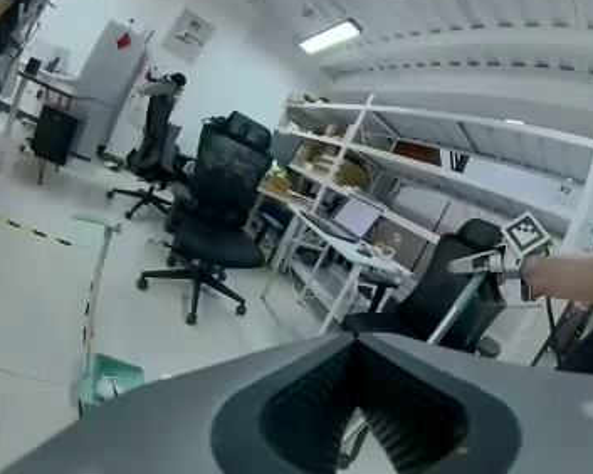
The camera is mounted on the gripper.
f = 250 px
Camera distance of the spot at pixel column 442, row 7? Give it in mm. Approximately 1484 millimeters.
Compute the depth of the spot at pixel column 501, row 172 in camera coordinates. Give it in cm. 274.5 centimeters, roughly.
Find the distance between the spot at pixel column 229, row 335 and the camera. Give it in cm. Estimated at 144.4 centimeters.
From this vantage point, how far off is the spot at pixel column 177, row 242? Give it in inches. Around 48.6 inches.
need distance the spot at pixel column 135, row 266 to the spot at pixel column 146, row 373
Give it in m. roughly 0.816 meters
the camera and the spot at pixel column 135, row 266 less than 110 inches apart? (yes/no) yes
